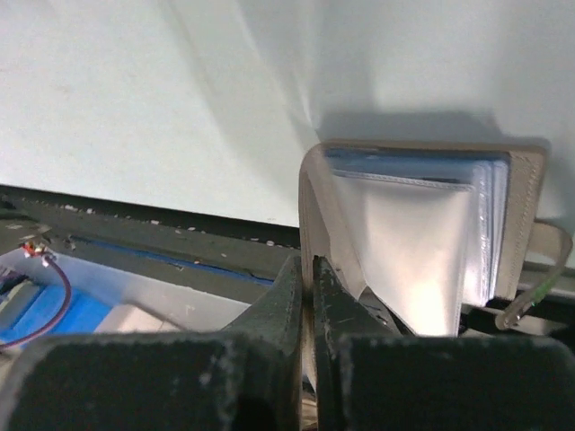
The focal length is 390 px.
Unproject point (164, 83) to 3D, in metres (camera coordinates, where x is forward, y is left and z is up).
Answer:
(0.171, 0.053, 0.057)

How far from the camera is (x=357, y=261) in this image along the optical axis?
0.587ft

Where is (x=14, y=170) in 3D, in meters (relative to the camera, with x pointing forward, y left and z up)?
(0.329, 0.224, 0.037)

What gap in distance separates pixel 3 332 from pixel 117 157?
677mm

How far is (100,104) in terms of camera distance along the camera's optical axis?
0.203 metres

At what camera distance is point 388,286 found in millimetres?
177

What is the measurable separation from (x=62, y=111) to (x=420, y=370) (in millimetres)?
246

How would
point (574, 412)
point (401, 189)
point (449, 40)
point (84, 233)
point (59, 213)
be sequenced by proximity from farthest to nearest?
point (84, 233), point (59, 213), point (401, 189), point (449, 40), point (574, 412)

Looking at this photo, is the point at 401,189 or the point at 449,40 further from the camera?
the point at 401,189

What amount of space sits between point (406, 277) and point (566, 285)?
81 millimetres

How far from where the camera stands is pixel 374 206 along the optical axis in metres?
0.156

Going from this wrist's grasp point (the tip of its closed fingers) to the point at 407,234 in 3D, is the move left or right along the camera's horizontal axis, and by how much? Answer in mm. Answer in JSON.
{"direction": "right", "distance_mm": 41}

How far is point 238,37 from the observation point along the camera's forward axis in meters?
0.137

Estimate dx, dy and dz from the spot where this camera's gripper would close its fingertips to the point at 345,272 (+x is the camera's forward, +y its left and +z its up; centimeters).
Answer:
(2.5, -1.8, -0.8)

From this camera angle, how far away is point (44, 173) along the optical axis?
1.024ft

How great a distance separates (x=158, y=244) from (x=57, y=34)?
0.199 m

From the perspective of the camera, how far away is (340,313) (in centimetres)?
8.8

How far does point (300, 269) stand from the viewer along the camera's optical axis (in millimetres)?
124

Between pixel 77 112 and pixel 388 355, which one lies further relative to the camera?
pixel 77 112

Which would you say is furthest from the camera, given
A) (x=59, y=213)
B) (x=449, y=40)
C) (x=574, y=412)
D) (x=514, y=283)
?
(x=59, y=213)

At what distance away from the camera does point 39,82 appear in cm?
20.8

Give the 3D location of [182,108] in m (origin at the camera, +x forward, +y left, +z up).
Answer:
(0.180, 0.048, 0.049)

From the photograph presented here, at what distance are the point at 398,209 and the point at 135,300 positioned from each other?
523 millimetres

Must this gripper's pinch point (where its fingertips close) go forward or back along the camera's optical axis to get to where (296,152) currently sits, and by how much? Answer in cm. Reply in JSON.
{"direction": "forward", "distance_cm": 2.5}

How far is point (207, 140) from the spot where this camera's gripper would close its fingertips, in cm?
8.5

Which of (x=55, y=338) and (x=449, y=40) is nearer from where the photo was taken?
(x=55, y=338)
